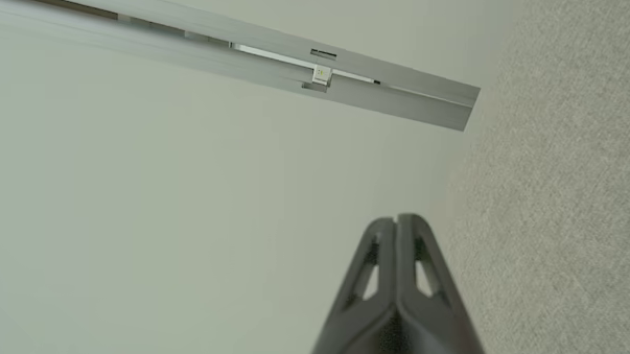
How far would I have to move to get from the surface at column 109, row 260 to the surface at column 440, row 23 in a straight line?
26.6 inches

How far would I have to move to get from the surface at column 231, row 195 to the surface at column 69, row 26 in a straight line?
12.7 inches

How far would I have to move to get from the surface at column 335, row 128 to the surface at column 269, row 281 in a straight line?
12.8 inches

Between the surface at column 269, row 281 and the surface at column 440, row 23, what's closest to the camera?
the surface at column 440, row 23

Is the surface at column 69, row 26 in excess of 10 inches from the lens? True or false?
true

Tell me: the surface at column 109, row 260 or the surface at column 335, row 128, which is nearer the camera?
the surface at column 335, row 128

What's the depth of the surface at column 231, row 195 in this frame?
33.4 inches

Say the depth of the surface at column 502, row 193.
12.3 inches

